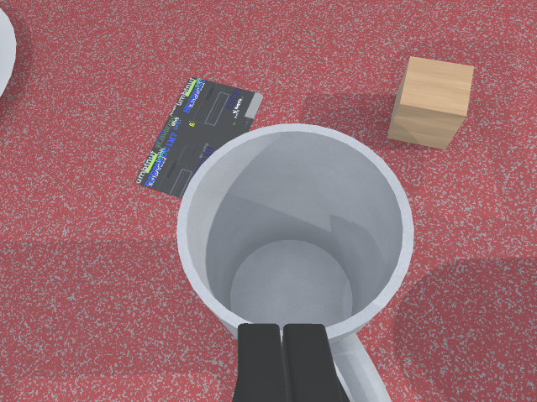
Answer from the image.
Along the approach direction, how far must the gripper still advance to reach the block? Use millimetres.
156

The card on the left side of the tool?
yes

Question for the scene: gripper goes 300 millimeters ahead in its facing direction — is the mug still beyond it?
no

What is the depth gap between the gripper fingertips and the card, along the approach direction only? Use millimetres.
194

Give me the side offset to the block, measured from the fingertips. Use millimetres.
right 93

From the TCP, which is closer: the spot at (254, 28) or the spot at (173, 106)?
spot at (173, 106)

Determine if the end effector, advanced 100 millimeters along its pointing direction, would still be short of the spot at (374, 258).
no

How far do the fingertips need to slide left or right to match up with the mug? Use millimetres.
right 25

